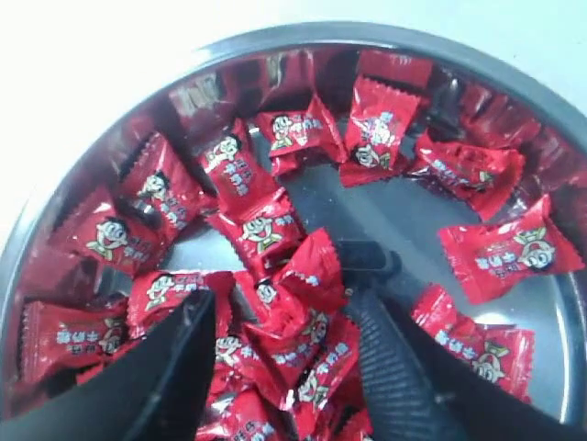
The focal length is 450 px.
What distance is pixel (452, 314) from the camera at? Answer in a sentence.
Its depth is about 0.164 m.

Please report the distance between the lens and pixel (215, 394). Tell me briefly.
Somewhere near 0.170 m.

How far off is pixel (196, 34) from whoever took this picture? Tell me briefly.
Around 0.205 m.

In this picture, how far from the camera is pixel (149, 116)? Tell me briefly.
Close to 0.173 m.

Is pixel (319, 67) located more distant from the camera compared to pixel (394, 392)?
yes

